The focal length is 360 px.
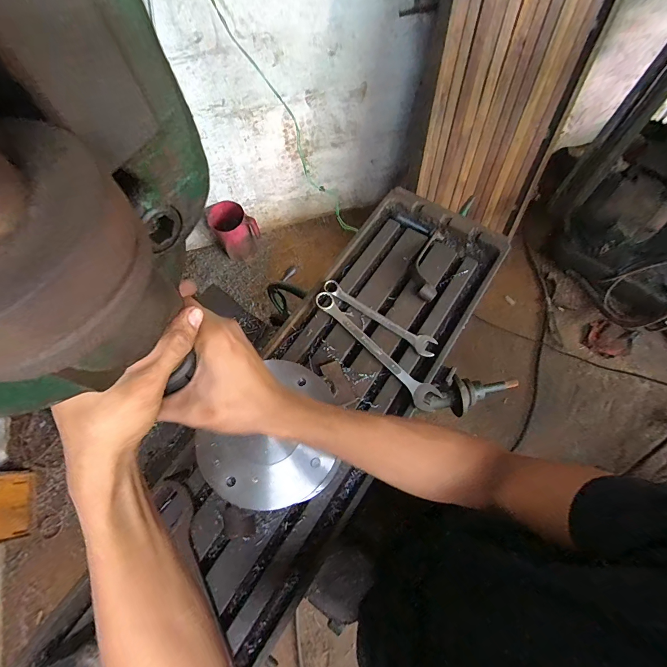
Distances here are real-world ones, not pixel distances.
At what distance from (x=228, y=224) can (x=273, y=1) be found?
0.838m

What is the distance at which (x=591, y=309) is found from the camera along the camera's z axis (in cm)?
165.0

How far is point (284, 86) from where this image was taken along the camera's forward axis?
1246mm

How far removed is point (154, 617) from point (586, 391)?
1719 mm

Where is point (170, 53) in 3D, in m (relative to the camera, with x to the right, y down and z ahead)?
(-0.514, -0.884, 1.124)

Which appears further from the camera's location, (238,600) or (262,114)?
(262,114)

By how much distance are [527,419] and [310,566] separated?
128.4cm

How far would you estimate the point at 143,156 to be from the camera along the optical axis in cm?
8.7

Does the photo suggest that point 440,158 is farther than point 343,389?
Yes

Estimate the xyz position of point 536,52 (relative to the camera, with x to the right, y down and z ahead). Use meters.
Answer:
(0.602, -0.835, 1.058)

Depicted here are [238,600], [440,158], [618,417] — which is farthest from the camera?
[618,417]

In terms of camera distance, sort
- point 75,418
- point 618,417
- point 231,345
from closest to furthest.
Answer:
1. point 75,418
2. point 231,345
3. point 618,417

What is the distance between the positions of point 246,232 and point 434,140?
88.2cm

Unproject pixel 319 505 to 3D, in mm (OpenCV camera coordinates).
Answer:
(-21, 250, 518)

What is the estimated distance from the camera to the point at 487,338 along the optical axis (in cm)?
146.0

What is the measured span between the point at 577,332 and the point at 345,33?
149.5 centimetres

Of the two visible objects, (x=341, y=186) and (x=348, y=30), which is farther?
(x=341, y=186)

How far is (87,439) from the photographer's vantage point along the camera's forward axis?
8.52 inches

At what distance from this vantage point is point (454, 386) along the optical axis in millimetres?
658

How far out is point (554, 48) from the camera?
3.454ft

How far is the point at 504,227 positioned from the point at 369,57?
81.0 cm

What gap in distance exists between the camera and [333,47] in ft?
3.854

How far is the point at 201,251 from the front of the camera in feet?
5.848
